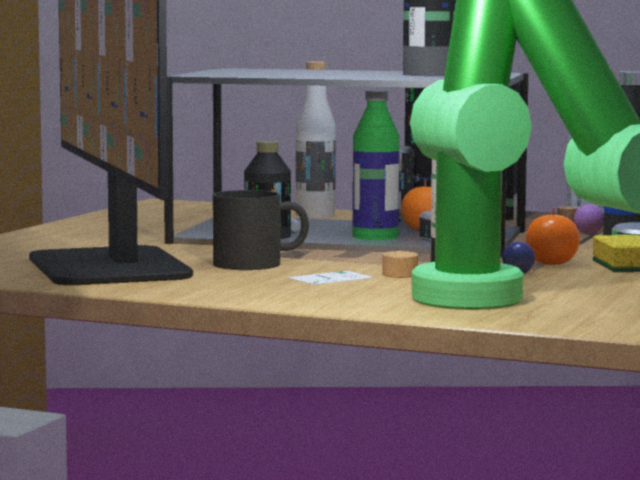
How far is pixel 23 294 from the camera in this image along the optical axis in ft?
6.43

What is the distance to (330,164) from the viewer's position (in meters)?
2.56

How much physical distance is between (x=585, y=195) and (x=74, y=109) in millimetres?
737

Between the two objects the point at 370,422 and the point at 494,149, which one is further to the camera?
the point at 370,422

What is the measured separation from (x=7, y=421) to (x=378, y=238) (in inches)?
60.42

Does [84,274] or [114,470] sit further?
[114,470]

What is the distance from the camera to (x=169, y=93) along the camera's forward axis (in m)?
2.27

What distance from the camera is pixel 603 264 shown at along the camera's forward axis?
7.004 feet

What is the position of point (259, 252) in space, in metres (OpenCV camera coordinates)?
(-0.074, 0.015, 2.101)

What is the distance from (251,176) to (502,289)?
1.756ft

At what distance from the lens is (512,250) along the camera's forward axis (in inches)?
81.10

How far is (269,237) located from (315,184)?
0.46 metres

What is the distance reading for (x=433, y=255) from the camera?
210.6 cm

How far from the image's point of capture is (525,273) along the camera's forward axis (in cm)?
208.5

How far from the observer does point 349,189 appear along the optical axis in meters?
5.15

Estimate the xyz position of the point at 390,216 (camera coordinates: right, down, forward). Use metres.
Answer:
(0.094, -0.031, 2.294)

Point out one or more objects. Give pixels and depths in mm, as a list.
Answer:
- cylinder (399,264): 2049 mm
- card (330,277): 2048 mm

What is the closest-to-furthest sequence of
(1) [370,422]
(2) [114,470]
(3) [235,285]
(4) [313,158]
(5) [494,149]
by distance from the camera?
(5) [494,149] < (3) [235,285] < (4) [313,158] < (2) [114,470] < (1) [370,422]
